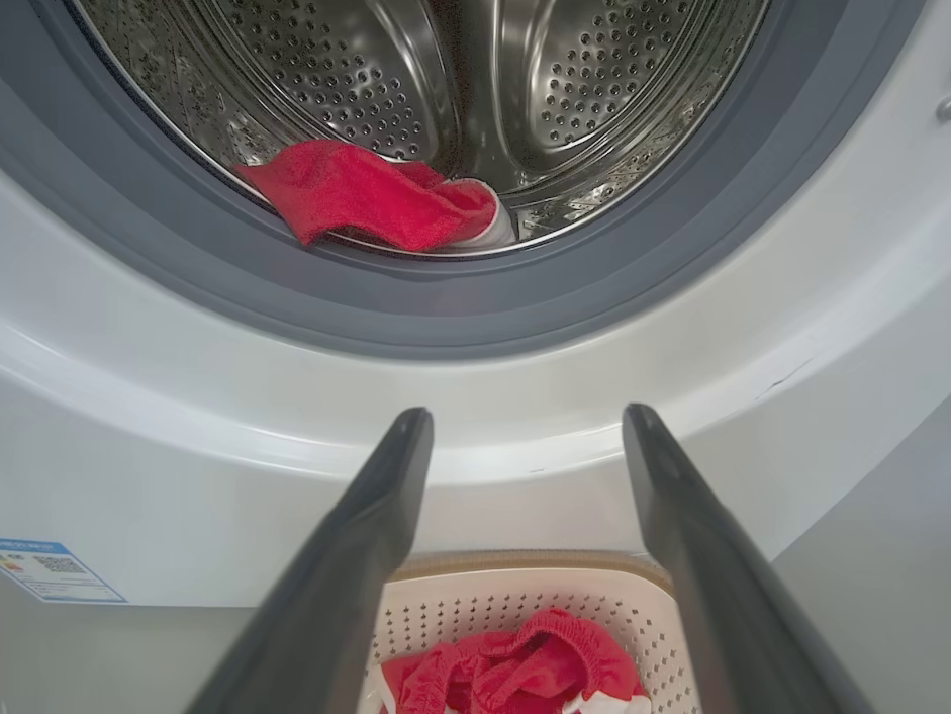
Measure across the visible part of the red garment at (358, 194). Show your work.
Actual size ≈ 13.0 cm
Edges: (255, 187), (496, 204)
Size in pixels = √((496 − 255)² + (204 − 187)²) = 242 px
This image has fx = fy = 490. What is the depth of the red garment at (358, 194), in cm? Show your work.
Distance from the camera = focal length × actual size / size in pixels = 490 × 13.0 / 242 = 26.3 cm
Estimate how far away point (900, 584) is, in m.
0.544
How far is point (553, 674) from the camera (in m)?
0.315
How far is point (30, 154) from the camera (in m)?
0.162
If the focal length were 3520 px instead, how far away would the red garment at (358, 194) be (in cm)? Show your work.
Distance from the camera = focal length × actual size / size in pixels = 3520 × 13.0 / 242 = 189.1 cm
